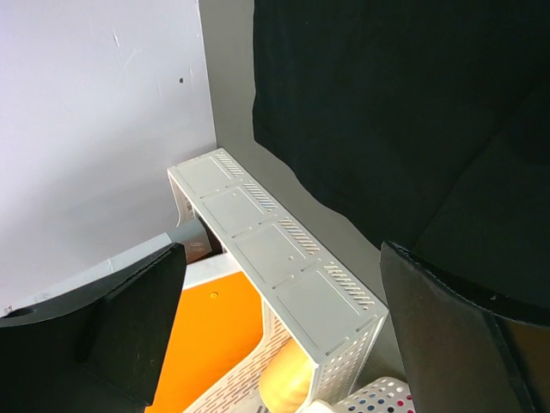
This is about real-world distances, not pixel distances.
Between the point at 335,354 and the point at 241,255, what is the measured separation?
13.7 cm

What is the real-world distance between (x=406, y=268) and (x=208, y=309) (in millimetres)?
307

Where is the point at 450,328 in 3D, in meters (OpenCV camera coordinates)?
(0.044, 0.031, 0.086)

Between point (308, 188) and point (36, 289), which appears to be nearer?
point (308, 188)

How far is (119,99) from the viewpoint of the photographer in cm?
39.5

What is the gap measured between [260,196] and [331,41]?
0.227 m

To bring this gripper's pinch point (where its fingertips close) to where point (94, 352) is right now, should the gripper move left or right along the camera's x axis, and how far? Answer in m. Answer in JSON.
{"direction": "left", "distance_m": 0.045}

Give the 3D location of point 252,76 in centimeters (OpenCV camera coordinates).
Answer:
(-2.8, -13.6, 34.7)

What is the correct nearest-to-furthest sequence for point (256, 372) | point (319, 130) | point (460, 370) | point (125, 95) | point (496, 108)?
point (460, 370) < point (496, 108) < point (319, 130) < point (125, 95) < point (256, 372)

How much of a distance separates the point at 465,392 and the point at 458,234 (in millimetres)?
152

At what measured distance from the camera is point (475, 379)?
0.075 m

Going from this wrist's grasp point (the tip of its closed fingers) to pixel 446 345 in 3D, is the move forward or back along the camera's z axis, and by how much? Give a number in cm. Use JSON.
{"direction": "back", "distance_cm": 6.1}

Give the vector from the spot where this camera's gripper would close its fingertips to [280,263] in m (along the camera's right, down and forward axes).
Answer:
(0.000, 0.040, 0.205)

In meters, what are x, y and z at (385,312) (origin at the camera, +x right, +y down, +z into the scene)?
(0.100, 0.100, 0.317)

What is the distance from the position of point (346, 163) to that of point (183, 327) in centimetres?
26.1

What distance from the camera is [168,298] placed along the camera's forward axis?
0.128m

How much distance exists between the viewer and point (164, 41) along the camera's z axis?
1.262 feet

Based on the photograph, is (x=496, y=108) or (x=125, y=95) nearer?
(x=496, y=108)

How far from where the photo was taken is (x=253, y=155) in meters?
0.427

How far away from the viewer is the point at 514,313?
0.071m

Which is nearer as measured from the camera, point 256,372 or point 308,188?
point 308,188

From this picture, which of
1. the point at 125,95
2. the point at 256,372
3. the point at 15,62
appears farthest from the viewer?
the point at 256,372

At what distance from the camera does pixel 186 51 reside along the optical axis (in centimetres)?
40.6

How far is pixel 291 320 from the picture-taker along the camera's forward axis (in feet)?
1.009

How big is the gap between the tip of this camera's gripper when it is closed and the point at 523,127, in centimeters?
12.8

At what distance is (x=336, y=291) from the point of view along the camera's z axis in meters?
0.331
